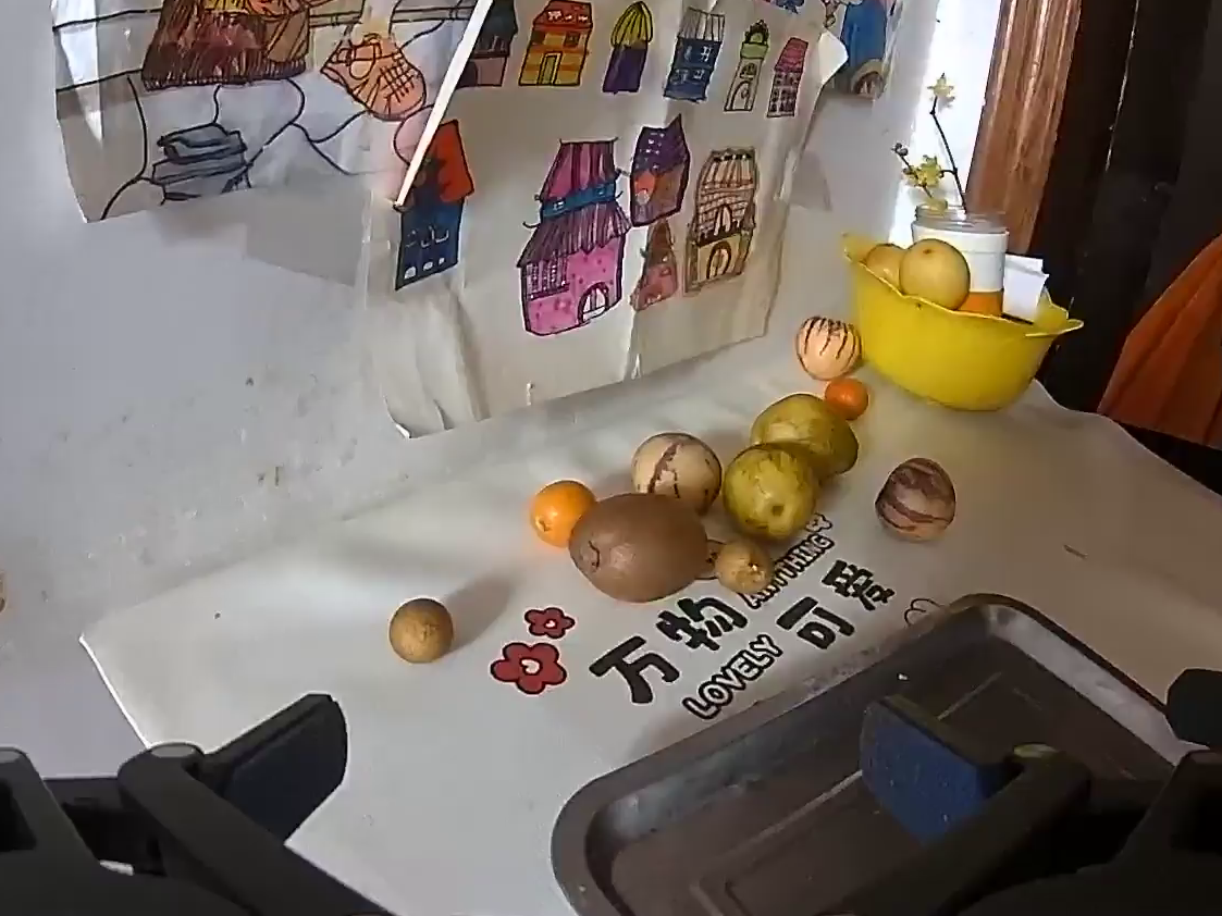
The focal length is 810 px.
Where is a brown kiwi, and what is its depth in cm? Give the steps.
Pixel: (636, 545)
Edges: (578, 568), (700, 524)
Apparent size = √((700 − 578)² + (568 − 524)²) = 130 px
Physical size ≈ 6.1 cm
Distance = focal length × physical size / apparent size = 810 × 6.1 / 130 = 38.0 cm
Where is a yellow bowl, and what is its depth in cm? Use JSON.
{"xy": [955, 359], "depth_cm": 58.3}
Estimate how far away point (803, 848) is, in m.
0.27
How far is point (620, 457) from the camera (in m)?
0.50
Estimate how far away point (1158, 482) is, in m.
0.58
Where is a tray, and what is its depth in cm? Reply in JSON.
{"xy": [750, 820], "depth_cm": 28.0}
